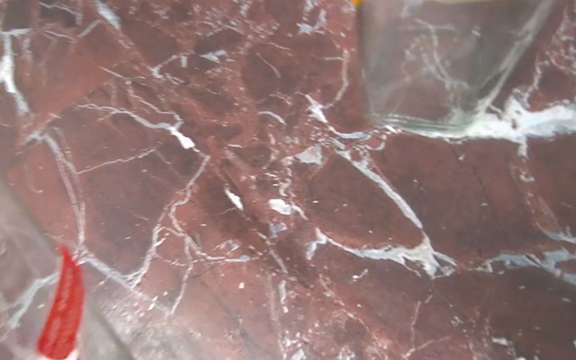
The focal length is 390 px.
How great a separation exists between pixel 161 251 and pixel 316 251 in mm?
96

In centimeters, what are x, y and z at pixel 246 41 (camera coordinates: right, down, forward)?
(-2.9, -8.5, 26.0)

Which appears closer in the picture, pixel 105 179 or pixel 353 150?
pixel 353 150

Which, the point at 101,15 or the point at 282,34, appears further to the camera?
the point at 101,15

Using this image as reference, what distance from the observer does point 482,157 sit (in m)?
0.221

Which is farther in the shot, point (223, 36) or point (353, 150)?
point (223, 36)

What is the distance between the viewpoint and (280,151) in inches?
9.43

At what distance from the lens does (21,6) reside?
31.3 cm

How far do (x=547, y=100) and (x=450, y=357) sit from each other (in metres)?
0.121

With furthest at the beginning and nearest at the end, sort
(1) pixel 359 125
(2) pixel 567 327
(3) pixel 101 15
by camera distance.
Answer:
1. (3) pixel 101 15
2. (1) pixel 359 125
3. (2) pixel 567 327

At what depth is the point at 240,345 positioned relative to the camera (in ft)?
0.721

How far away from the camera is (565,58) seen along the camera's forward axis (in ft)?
0.739

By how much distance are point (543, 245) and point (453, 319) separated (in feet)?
0.159

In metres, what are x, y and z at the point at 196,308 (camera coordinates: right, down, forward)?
(-0.055, 0.071, 0.228)

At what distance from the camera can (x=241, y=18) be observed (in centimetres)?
26.4

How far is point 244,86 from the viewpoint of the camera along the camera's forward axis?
253 mm

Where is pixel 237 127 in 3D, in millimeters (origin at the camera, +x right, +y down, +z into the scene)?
(-34, -31, 248)

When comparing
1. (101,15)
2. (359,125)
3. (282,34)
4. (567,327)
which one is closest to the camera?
(567,327)

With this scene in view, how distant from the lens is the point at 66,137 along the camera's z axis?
27.3 centimetres

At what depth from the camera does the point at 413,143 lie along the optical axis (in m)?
0.228

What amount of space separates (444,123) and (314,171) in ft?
0.215

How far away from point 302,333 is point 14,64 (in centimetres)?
31.3

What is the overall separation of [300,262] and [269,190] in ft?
0.139
